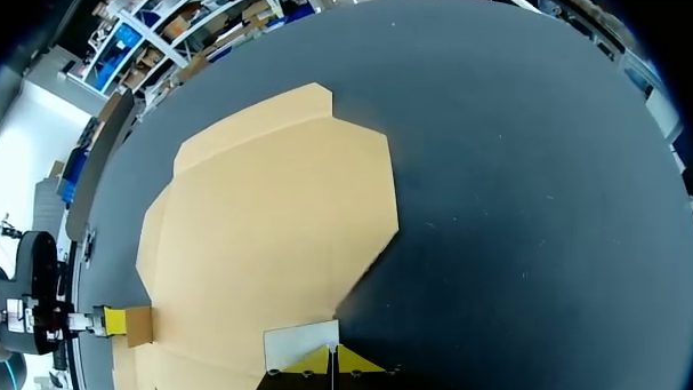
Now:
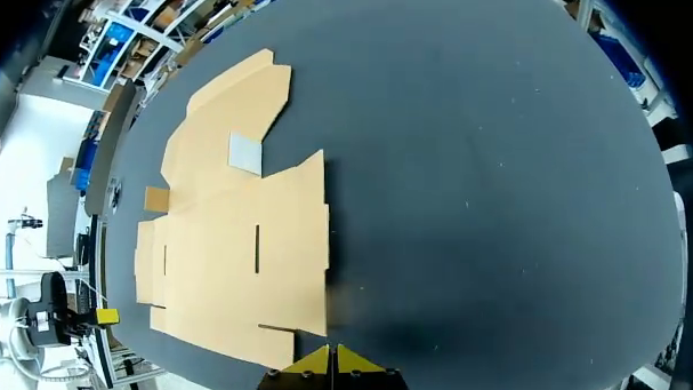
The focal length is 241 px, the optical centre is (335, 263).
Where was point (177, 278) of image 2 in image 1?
out of view
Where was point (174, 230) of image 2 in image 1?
[166, 380]
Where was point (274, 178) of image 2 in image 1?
out of view
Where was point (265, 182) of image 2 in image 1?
out of view
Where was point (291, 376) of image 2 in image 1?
on the gripper
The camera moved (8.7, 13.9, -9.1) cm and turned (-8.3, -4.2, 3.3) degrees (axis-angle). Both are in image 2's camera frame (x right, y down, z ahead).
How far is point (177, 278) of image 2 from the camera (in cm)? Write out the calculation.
Same point in image 1: out of view, so can't triangulate
Estimated depth ≈ 27.2 cm
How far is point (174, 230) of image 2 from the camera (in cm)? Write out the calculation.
Same point in image 1: (166, 380)
Lens distortion: too large to triangulate
Estimated depth ≈ 28.1 cm
